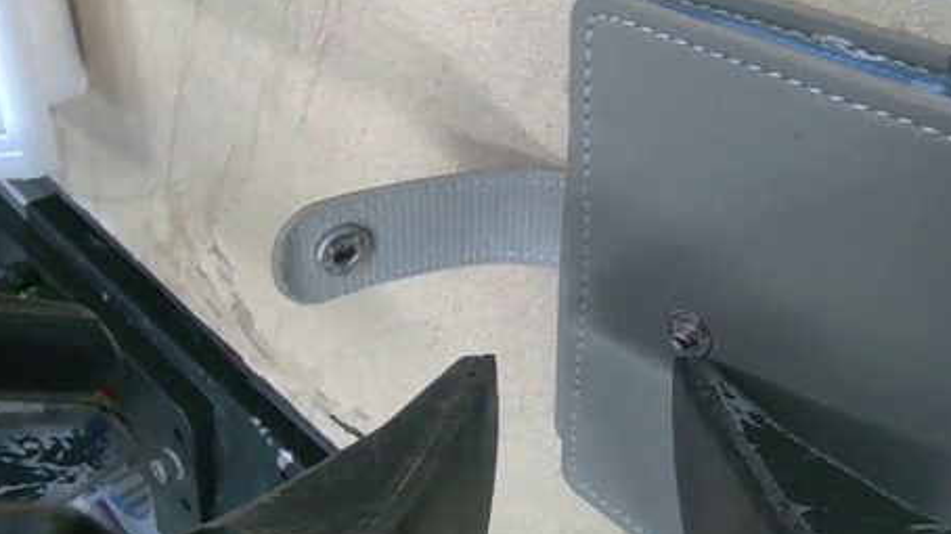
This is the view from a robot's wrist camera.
The grey cover at pixel 832,189: nearer than 2.2 centimeters to the end effector's fingertips? Format: JSON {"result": false}
